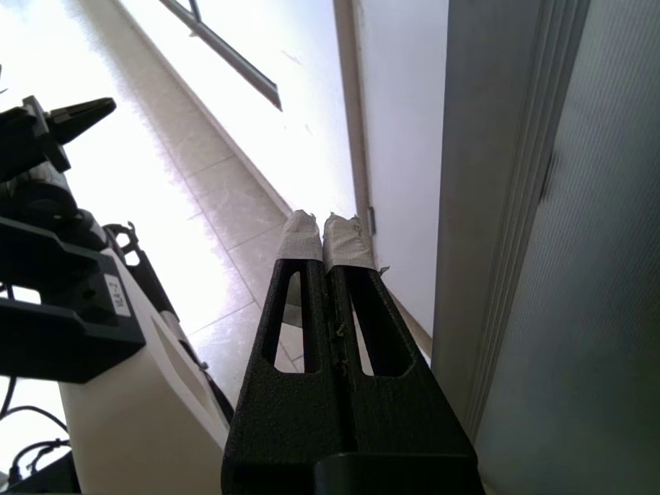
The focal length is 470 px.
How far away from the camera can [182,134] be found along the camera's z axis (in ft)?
8.411

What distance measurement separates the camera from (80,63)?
3448 millimetres

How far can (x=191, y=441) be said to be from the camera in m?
0.284

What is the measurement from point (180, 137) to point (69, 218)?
2.142m

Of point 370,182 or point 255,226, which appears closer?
point 370,182

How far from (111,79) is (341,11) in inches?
111.64

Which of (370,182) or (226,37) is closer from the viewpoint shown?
(370,182)

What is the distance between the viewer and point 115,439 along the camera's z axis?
258 mm

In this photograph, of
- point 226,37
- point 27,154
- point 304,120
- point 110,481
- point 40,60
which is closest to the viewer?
point 110,481

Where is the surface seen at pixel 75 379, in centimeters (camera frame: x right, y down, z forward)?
(-14.7, 7.6, 25.6)

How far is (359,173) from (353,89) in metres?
0.232

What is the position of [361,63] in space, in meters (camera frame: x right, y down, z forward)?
(0.059, -0.371, 0.955)

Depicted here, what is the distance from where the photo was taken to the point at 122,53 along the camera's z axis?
3410mm

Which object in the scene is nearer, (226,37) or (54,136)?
(54,136)

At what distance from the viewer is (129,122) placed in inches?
107.53

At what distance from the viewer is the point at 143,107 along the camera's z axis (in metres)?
2.817

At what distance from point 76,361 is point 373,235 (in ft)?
3.609

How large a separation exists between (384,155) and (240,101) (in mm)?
1033

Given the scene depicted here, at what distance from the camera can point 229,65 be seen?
183.8 cm

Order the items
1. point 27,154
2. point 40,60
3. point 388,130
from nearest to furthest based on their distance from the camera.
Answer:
1. point 27,154
2. point 388,130
3. point 40,60

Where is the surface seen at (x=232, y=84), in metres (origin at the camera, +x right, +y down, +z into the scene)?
(-0.397, -0.660, 1.857)

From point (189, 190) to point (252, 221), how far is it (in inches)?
17.56

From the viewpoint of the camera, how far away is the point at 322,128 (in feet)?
3.964
